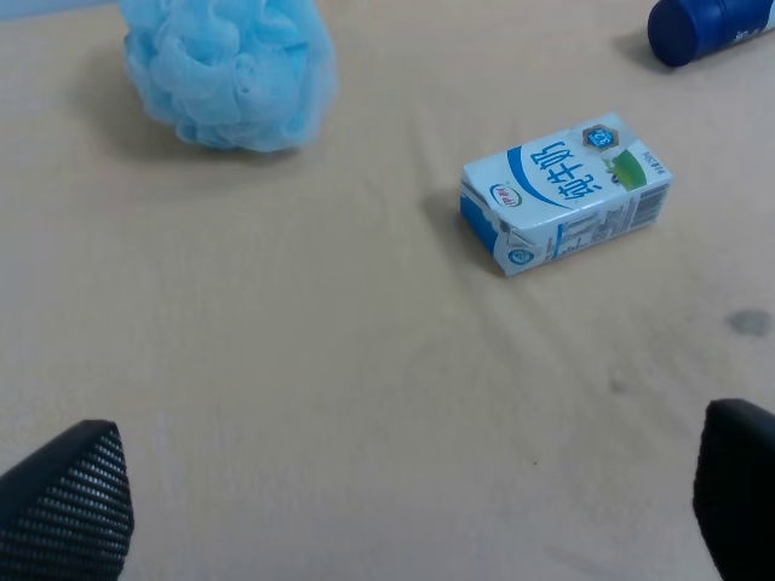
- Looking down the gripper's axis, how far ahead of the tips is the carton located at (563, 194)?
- 12.5 inches
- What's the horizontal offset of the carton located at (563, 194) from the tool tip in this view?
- 4.0 inches right
